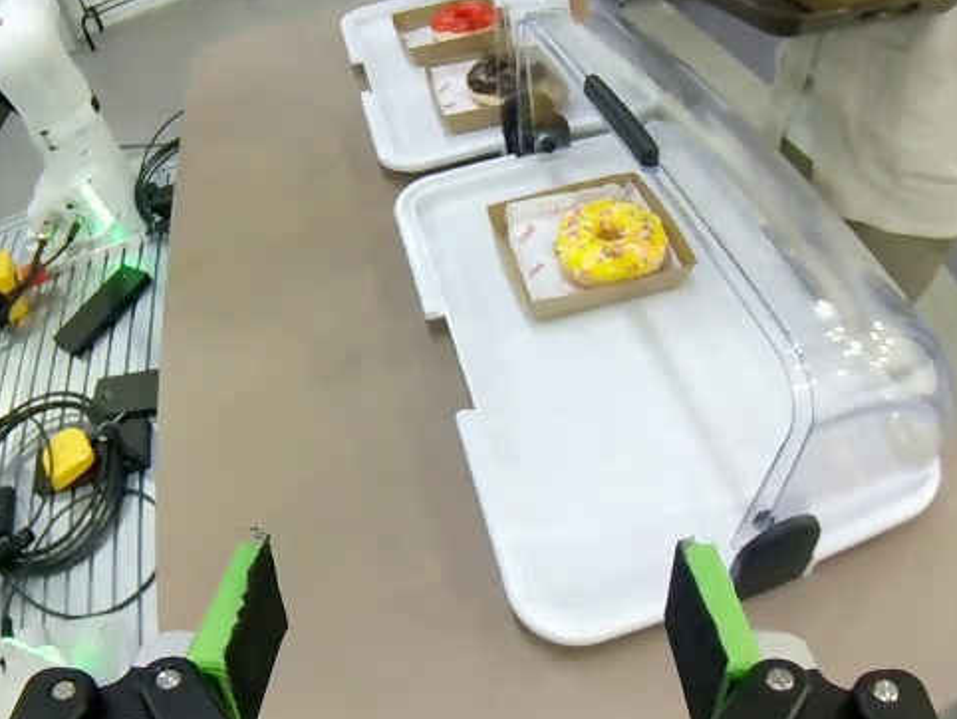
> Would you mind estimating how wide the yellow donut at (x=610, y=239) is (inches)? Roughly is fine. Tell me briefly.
For the yellow donut at (x=610, y=239), the width is 4 in.
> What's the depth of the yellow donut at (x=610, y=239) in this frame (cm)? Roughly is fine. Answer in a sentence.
In this image, the depth of the yellow donut at (x=610, y=239) is roughly 58 cm.
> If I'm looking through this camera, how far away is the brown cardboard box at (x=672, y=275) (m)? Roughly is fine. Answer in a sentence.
The brown cardboard box at (x=672, y=275) appears at a camera distance of 0.56 m.
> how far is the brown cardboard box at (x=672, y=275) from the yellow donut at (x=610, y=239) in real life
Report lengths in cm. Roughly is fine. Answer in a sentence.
The estimated distance from the brown cardboard box at (x=672, y=275) to the yellow donut at (x=610, y=239) is 6 cm.
